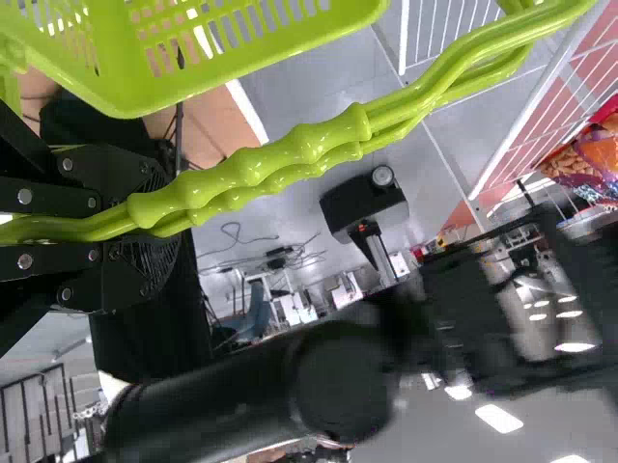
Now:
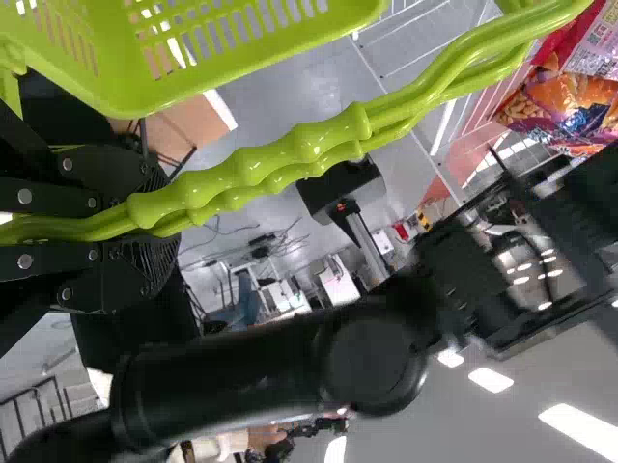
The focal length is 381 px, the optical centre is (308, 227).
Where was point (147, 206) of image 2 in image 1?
moved
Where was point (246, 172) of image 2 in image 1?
moved
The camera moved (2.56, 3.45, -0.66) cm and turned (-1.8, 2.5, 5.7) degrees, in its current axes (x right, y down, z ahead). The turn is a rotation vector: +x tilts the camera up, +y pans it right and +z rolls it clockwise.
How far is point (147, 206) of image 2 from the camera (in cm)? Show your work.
In image 1: it moved, so can't triangulate
Depth by eye ~ 15.0 cm
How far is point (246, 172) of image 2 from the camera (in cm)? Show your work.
In image 1: it moved, so can't triangulate
Depth by eye ~ 14.5 cm
